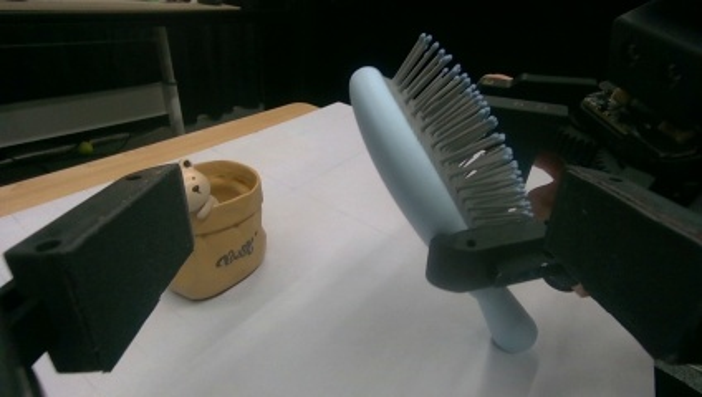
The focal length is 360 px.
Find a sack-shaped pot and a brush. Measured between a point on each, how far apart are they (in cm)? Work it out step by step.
Sack-shaped pot: pixel (225, 258), depth ≈ 25.6 cm
Brush: pixel (444, 161), depth ≈ 12.2 cm
Offset across the image ≈ 13.3 cm
Depth offset = 25.6 - 12.2 = 13.4 cm
Total distance = √(offset across the image² + depth offset²) = √(13.3² + 13.4²) = 18.9 cm
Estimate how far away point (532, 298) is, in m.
0.299
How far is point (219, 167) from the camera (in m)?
0.288
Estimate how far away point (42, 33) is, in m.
1.265
